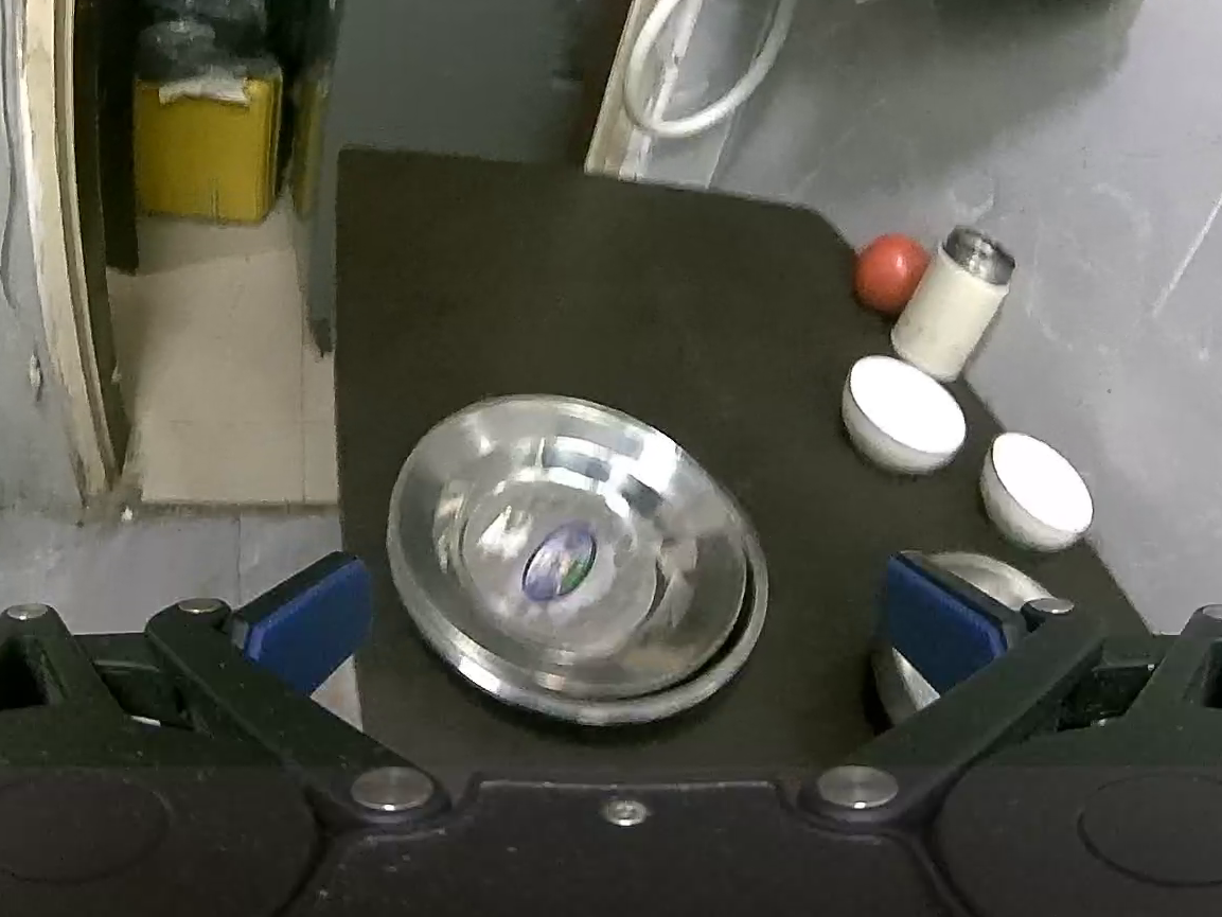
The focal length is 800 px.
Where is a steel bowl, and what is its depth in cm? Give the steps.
Position in the image: (566, 554)
Opposite edges: (392, 499), (760, 622)
Apparent span = √((760 - 392)² + (622 - 499)²) = 388 px
Actual span ≈ 16.5 cm
Depth = focal length × actual span / apparent span = 800 × 16.5 / 388 = 34.0 cm
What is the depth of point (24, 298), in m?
0.811
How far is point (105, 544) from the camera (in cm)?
103.0
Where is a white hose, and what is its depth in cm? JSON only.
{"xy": [667, 128], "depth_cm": 86.4}
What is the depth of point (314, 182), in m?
1.316
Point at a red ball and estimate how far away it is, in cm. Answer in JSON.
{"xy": [890, 267], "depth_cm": 62.7}
